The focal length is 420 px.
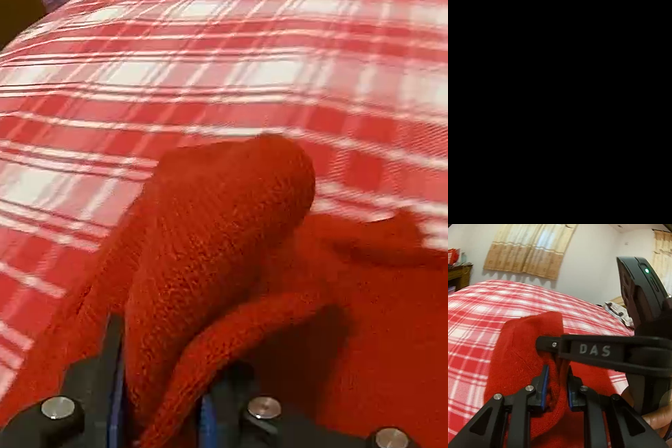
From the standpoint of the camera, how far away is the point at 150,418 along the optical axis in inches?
3.40

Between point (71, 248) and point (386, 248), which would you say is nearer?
point (386, 248)

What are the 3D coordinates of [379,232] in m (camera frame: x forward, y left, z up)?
(0.228, -0.089, -0.005)

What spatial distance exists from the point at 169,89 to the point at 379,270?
26.8 cm

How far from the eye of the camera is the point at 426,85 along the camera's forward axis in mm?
314

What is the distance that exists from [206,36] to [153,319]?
0.426m

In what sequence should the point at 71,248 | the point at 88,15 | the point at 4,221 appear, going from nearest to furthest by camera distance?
1. the point at 71,248
2. the point at 4,221
3. the point at 88,15

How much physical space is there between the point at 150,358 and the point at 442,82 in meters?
0.336

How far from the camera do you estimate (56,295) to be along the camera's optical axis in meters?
0.260

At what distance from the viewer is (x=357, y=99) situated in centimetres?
31.7

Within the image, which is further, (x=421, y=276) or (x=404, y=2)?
(x=404, y=2)

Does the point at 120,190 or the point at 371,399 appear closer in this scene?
the point at 371,399

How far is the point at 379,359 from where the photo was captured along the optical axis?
0.186 m

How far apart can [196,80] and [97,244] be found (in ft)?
0.648

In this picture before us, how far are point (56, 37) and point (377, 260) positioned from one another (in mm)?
552

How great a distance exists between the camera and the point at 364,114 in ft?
0.997

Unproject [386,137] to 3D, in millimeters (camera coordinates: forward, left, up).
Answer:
(285, -118, 61)

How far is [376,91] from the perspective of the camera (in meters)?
0.320

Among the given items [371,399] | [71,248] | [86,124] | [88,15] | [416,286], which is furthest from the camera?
[88,15]

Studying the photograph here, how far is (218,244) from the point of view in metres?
0.105

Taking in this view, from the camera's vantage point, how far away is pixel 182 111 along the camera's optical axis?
361 mm

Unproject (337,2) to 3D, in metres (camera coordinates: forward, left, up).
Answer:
(0.445, -0.144, 0.261)

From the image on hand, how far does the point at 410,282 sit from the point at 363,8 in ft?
1.172
